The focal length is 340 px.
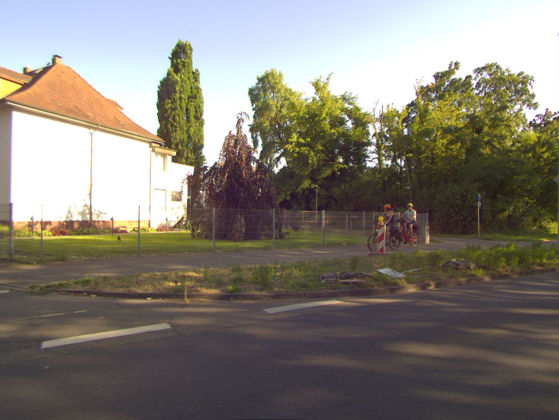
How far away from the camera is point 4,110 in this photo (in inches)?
731

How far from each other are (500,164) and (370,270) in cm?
2957

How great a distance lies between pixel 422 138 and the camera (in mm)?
32250

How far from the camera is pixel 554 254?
12255 millimetres

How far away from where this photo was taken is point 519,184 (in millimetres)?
31825

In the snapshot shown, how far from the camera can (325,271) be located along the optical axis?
7.27 metres

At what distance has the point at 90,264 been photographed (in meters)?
8.42

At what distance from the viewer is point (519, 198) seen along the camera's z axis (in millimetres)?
30780

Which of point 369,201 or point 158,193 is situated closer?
point 158,193

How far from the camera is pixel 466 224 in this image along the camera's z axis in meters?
27.9

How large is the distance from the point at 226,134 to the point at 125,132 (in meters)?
11.7

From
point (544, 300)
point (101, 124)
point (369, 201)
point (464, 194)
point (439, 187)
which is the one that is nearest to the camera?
point (544, 300)

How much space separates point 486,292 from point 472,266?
2379 millimetres

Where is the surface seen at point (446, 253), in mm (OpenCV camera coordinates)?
(5152, 1282, 10817)

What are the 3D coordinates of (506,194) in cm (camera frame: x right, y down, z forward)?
(1982, -126, 3082)

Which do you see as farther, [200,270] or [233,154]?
[233,154]

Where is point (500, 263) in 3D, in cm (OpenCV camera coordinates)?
(618, 143, 986)

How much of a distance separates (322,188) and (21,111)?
28955 mm

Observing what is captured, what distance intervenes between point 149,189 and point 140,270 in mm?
20959

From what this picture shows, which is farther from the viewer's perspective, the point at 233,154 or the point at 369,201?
the point at 369,201

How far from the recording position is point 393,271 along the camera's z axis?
26.1 ft

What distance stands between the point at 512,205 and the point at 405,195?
888 centimetres

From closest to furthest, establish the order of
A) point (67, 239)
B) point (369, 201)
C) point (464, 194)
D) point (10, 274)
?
point (10, 274)
point (67, 239)
point (464, 194)
point (369, 201)
